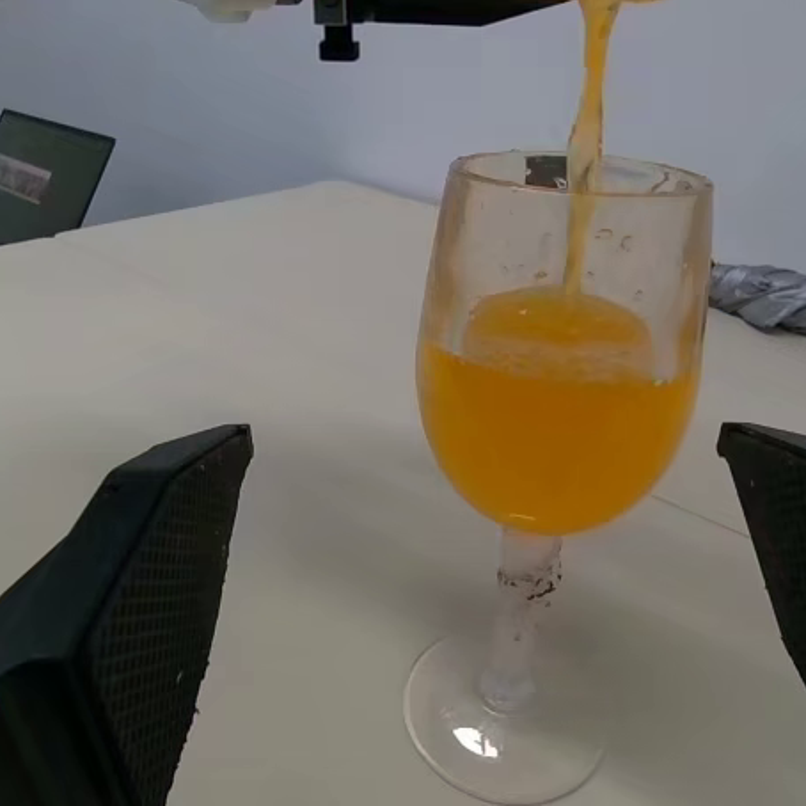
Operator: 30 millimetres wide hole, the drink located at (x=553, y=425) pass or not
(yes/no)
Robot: No
